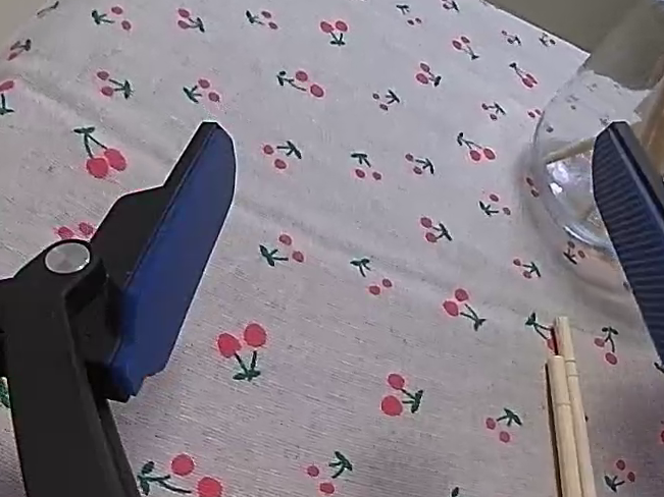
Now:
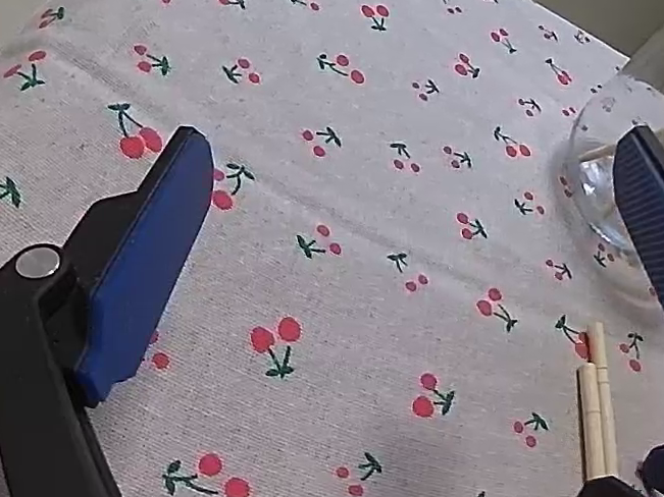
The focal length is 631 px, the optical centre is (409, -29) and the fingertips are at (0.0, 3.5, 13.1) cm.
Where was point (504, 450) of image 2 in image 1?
[477, 447]
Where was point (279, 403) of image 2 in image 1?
[248, 406]
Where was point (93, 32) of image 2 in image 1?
[58, 60]
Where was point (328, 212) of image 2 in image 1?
[291, 222]
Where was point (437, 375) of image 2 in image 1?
[404, 375]
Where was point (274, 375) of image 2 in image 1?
[242, 379]
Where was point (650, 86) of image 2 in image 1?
[615, 82]
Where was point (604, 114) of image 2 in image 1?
[569, 113]
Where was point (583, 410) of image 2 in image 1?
[553, 403]
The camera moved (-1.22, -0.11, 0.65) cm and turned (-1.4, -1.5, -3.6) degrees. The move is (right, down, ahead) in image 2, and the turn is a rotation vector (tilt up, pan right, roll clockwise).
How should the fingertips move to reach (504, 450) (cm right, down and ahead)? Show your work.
In image 1: (477, 447)
Lens distortion: too large to triangulate
Estimated depth ≈ 13.8 cm
Right of the camera ≈ 2.7 cm
Down from the camera ≈ 13.5 cm
Offset = (right, down, depth) - fingertips = (2.7, 13.5, 13.8) - (0.0, 3.5, 13.1) = (2.7, 10.0, 0.7) cm
Would closing now pinch that exact spot? no
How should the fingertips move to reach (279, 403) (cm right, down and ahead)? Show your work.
In image 1: (248, 406)
Lens distortion: too large to triangulate
Estimated depth ≈ 12.1 cm
Right of the camera ≈ -3.1 cm
Down from the camera ≈ 10.3 cm
Offset = (right, down, depth) - fingertips = (-3.1, 10.3, 12.1) - (0.0, 3.5, 13.1) = (-3.1, 6.8, -1.0) cm
Would closing now pinch that exact spot? no
